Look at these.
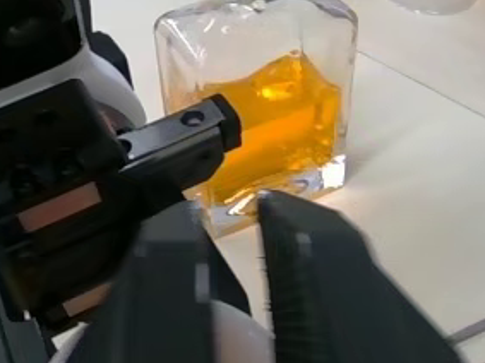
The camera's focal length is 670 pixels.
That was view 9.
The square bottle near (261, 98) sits 33.8 cm from the camera.
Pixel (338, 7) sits 33.2 cm from the camera.
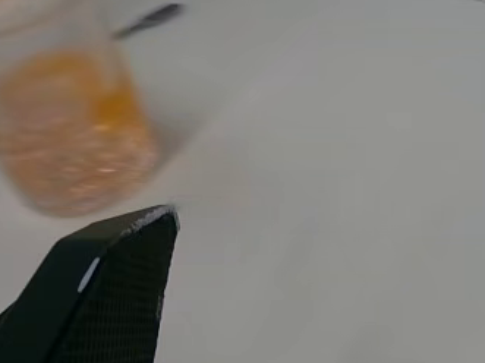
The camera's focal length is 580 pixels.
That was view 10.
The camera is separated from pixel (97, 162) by 25.9 cm.
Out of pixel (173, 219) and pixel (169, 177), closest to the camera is pixel (173, 219).
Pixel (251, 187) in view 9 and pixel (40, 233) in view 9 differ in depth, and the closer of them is pixel (40, 233) in view 9.
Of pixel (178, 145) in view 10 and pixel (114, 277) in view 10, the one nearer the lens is pixel (114, 277) in view 10.
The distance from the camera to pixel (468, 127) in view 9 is 44.4 cm.
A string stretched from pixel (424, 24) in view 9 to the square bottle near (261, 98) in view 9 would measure 25.2 cm.
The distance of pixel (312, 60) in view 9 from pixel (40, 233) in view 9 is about 21.8 cm.
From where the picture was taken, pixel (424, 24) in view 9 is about 53.8 cm away.
